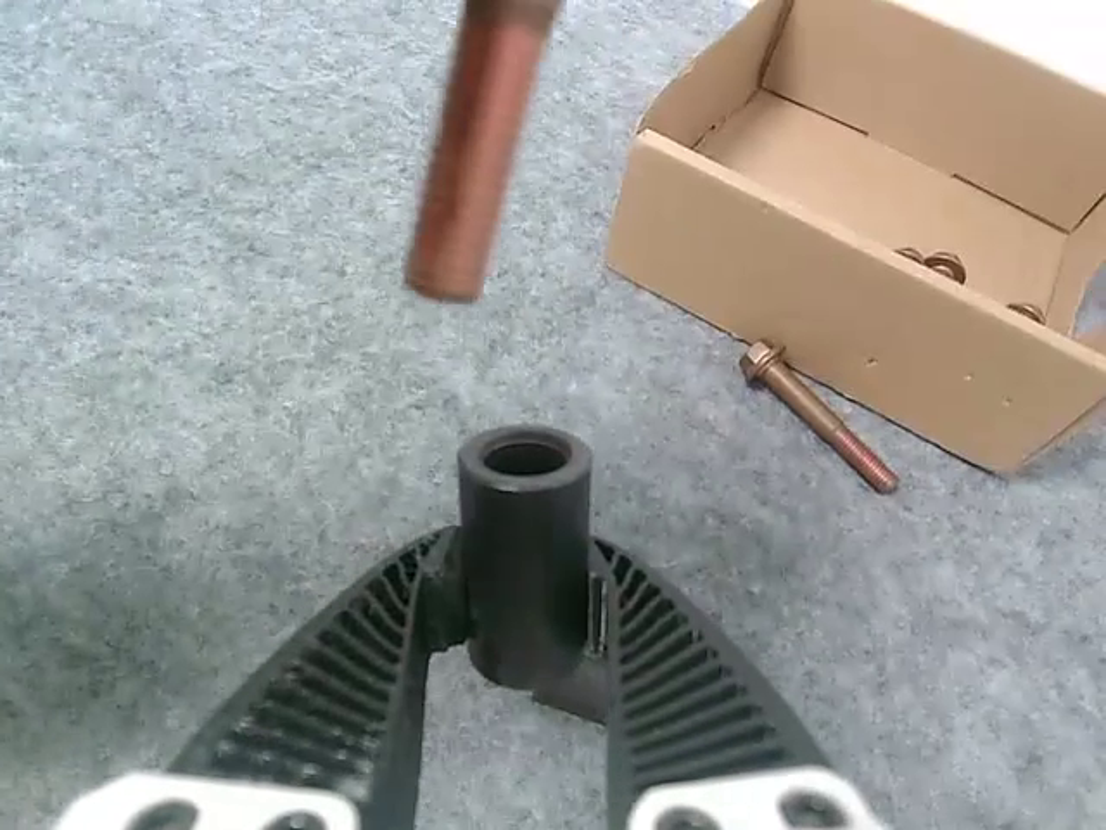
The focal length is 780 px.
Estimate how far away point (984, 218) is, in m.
0.40
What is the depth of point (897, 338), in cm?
28.8
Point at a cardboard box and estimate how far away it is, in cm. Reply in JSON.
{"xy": [842, 134], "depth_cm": 42.3}
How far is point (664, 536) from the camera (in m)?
0.27
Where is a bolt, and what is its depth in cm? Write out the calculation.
Location: (762, 363)
Edge pixels: (749, 348), (893, 492)
Size in pixels = sqrt((893 - 749)^2 + (492 - 348)^2) = 204 px
True size: about 7.6 cm
Distance from the camera = focal length * true size / size in pixels = 780 * 7.6 / 204 = 29.1 cm
